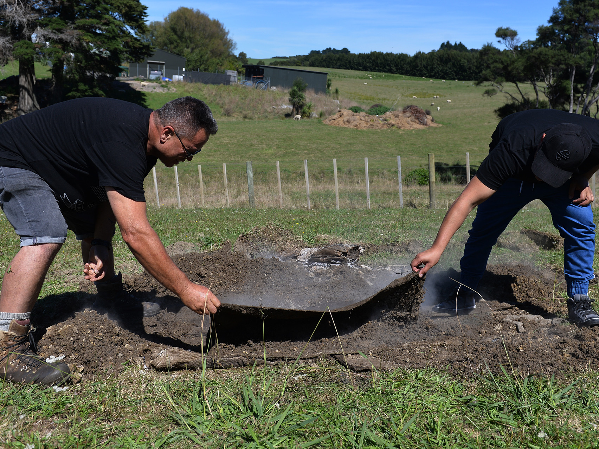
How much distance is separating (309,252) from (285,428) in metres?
2.97

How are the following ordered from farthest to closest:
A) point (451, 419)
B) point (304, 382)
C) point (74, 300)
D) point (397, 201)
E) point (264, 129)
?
point (264, 129), point (397, 201), point (74, 300), point (304, 382), point (451, 419)

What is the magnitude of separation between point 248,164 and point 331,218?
180 inches

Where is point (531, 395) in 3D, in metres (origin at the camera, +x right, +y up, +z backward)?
(1.19, -0.87, -2.18)

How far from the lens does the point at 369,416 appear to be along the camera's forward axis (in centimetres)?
207

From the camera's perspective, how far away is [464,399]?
218 centimetres

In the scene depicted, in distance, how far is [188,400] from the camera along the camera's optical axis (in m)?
2.21

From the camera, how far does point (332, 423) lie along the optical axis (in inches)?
79.6

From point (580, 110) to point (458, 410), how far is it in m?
22.5

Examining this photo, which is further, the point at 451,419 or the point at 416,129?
the point at 416,129

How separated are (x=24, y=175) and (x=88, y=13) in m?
30.6

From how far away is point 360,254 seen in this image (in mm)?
4931

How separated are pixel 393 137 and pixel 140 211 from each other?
3042cm

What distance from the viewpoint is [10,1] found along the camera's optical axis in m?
25.7

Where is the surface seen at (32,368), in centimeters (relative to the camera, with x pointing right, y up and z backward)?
(-145, -78, -238)

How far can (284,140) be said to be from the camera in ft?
93.2

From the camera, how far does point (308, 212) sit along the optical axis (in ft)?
30.3

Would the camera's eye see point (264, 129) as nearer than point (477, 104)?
Yes

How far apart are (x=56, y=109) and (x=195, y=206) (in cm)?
924

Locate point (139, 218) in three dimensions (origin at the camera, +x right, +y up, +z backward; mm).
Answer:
(-793, 29, -2165)

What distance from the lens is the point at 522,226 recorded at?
6771 mm

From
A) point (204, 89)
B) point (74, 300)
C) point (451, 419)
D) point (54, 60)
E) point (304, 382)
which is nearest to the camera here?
point (451, 419)

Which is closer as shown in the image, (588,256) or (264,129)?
(588,256)
